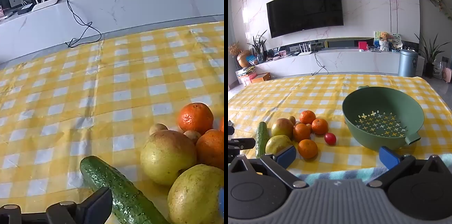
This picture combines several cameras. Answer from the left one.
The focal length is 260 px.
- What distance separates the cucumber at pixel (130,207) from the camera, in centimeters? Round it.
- Close to 24 centimeters.
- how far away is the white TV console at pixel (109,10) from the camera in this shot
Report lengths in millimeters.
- Close to 1708 millimeters.
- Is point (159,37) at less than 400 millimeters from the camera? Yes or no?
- no
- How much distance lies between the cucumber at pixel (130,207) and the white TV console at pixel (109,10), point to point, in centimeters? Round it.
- About 167 centimeters apart.
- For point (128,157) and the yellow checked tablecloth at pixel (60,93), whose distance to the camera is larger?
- The yellow checked tablecloth at pixel (60,93) is the farther one.
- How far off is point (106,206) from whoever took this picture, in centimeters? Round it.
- 12 centimeters.
